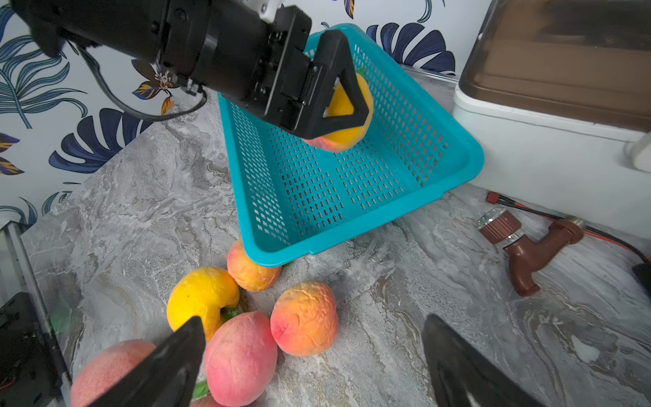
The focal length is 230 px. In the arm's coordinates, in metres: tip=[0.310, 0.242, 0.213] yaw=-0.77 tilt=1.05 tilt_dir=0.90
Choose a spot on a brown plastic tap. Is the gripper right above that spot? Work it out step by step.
Brown plastic tap: at (528, 246)
Where the gripper would land: (345, 347)
Error right in the image: about 0.209 m
Error up in the image: about 0.088 m
Image right, in the arm's axes = (cos(yaw), sin(yaw)) = (cos(-0.77), sin(-0.77)) = (0.718, -0.696)
Image up, in the arm's axes = (-sin(yaw), cos(yaw)) = (0.696, 0.718)
Move = error right * image right + error up * image up = 0.209 * (0.718, -0.696) + 0.088 * (0.696, 0.718) = (0.211, -0.082) m
Target = tip + move = (0.310, 0.242) + (0.211, -0.082) = (0.521, 0.160) m
Length of the move = sqrt(0.211^2 + (-0.082)^2) = 0.226 m
Lined up (within 0.02 m)? 0.226 >= 0.02, so no
